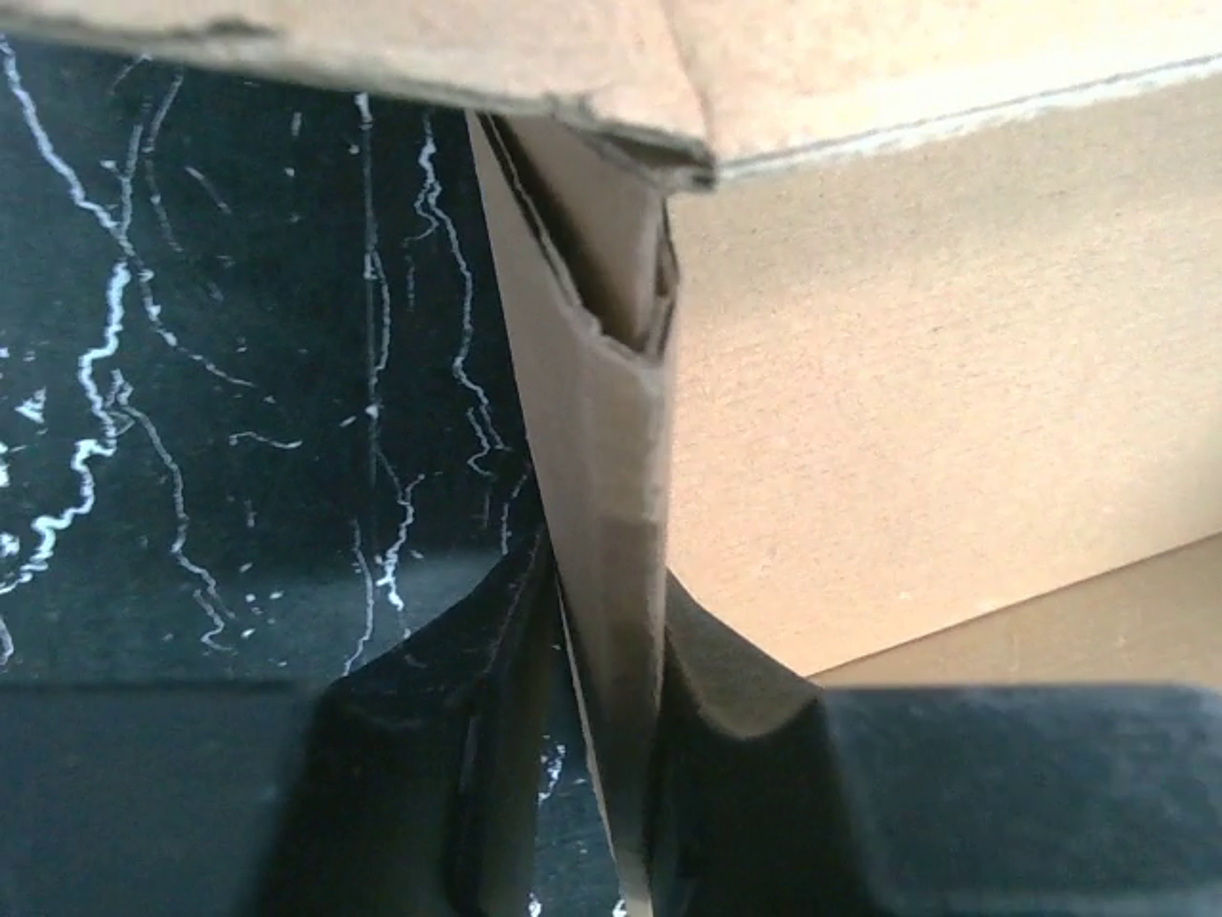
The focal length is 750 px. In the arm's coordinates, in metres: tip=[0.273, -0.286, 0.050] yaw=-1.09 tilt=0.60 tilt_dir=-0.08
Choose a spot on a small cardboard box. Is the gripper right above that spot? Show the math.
Small cardboard box: pixel (902, 371)
Going straight down, the gripper lands at: (543, 496)
Gap right in the picture: about 0.090 m
Gap up in the picture: about 0.025 m
Picture right, in the arm's axes = (cos(yaw), sin(yaw)) = (cos(-1.09), sin(-1.09)) = (0.462, -0.887)
Picture up, in the arm's axes = (-sin(yaw), cos(yaw)) = (0.887, 0.462)
Move = gap right * picture right + gap up * picture up = 0.090 * (0.462, -0.887) + 0.025 * (0.887, 0.462) = (0.064, -0.068) m
Goal = tip + move = (0.273, -0.286) + (0.064, -0.068) = (0.337, -0.354) m
Length of the move = sqrt(0.064^2 + (-0.068)^2) = 0.093 m
Lined up (within 0.02 m)? 0.093 >= 0.02, so no
